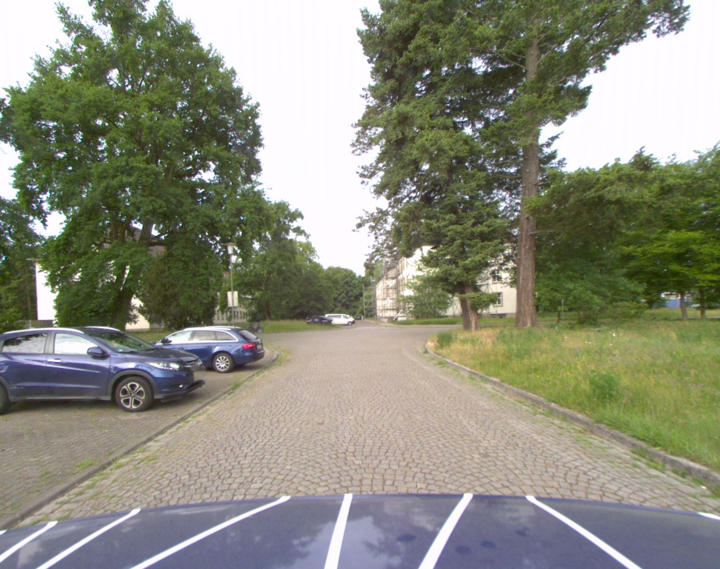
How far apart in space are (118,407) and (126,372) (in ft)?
2.08

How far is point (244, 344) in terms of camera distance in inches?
435

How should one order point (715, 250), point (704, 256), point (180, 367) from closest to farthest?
1. point (180, 367)
2. point (715, 250)
3. point (704, 256)

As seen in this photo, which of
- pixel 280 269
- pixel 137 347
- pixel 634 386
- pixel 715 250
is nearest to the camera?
pixel 634 386

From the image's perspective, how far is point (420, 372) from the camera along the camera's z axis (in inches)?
408

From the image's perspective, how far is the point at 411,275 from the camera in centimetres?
5625

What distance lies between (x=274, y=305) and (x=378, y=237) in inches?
1542

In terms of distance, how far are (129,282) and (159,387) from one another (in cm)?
1970

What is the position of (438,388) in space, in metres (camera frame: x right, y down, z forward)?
(1.80, 2.40, 8.00)

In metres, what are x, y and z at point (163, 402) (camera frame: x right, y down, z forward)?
(-3.58, 2.15, 6.17)

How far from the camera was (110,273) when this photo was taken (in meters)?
22.4

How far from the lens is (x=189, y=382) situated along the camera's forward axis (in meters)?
6.69

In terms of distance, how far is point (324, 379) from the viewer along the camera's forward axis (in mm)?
9492

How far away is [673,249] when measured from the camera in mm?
21458

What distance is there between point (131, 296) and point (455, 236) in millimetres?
22579

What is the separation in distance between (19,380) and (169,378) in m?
2.55

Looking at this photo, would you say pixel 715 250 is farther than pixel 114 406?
Yes

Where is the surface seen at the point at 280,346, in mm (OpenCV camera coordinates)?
(-4959, 3852, 21546)

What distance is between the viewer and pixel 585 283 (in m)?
17.1

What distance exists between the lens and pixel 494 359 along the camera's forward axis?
976cm

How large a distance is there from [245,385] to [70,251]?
97.2 feet

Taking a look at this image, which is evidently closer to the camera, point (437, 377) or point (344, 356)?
point (437, 377)

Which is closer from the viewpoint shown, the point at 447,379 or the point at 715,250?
the point at 447,379
